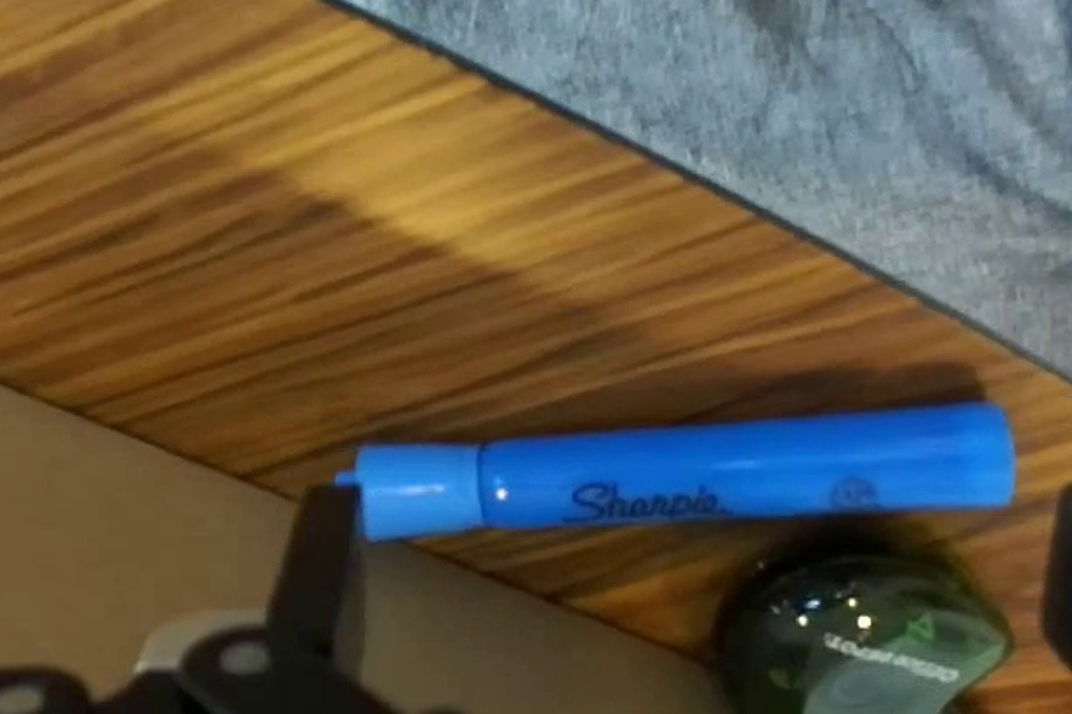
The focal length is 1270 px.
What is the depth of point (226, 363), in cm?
23.9
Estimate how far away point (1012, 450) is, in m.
0.22
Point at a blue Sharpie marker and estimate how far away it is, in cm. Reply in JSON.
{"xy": [919, 457], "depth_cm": 22.0}
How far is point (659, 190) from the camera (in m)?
0.21
